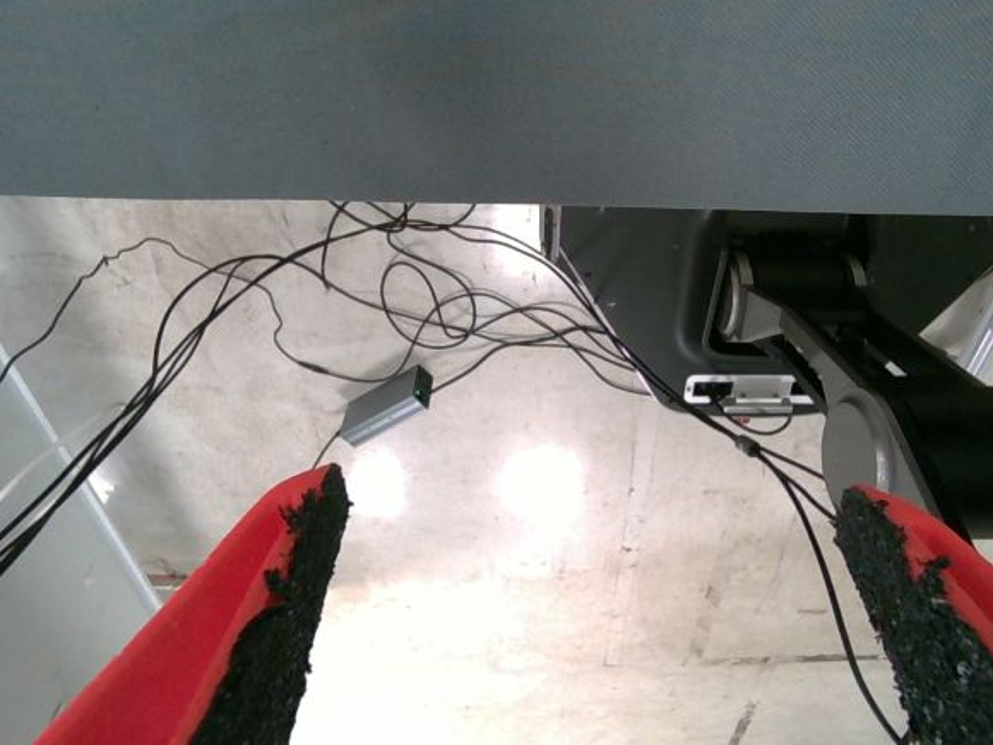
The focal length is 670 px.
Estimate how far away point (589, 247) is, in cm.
92.0
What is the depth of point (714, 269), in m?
0.93
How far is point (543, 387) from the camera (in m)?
1.49
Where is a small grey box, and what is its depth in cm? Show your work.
Location: (387, 410)
Edge pixels: (337, 432), (432, 379)
Size in pixels = √((432 − 337)² + (432 − 379)²) = 109 px
Real size ≈ 23.7 cm
Depth = focal length × real size ÷ size in pixels = 670 × 23.7 ÷ 109 = 145.7 cm
